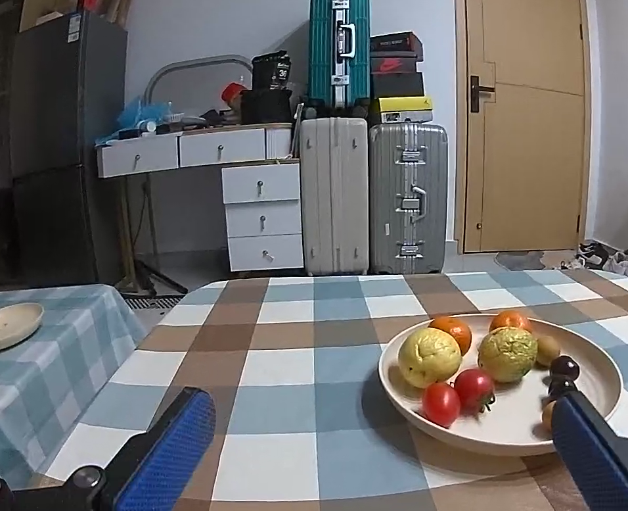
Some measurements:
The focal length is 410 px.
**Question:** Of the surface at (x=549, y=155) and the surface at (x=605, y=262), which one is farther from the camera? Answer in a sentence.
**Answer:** That would be the surface at (x=549, y=155).

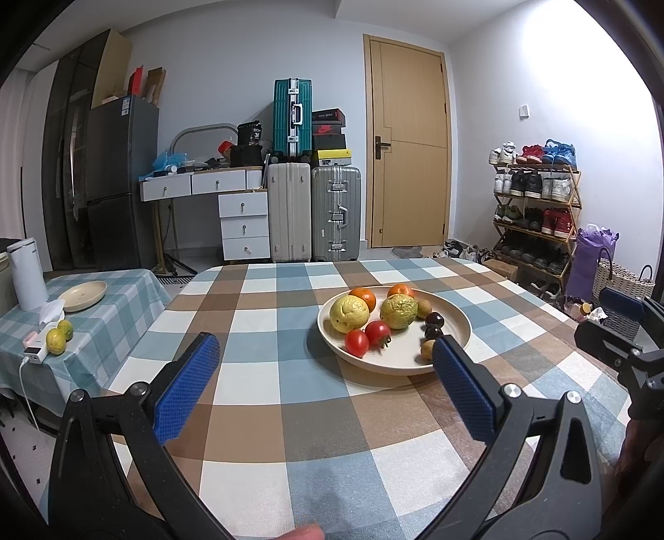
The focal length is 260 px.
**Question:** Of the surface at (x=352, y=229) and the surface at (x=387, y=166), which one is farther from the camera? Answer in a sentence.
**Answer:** That would be the surface at (x=387, y=166).

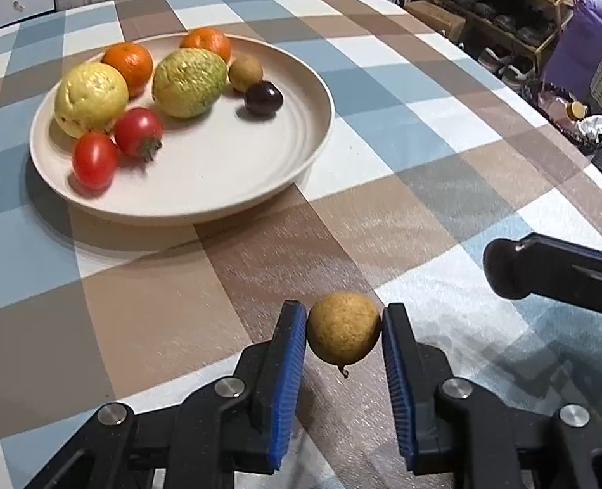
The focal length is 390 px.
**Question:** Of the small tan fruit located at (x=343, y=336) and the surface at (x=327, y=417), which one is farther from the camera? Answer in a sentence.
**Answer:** That would be the surface at (x=327, y=417).

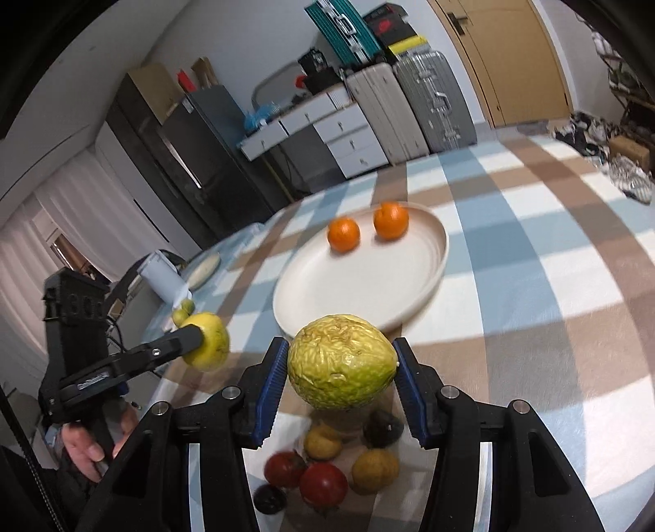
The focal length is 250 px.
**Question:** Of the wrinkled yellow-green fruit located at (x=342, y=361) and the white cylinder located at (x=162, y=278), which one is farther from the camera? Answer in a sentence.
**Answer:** That would be the white cylinder.

